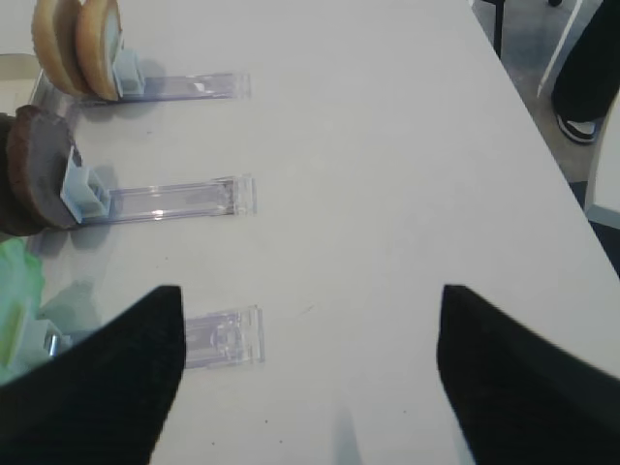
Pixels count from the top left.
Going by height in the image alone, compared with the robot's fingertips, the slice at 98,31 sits higher.
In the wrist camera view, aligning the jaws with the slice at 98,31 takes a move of 0.159 m left and 0.066 m up.
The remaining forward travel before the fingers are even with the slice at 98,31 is 0.281 m.
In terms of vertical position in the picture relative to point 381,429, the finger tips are further up.
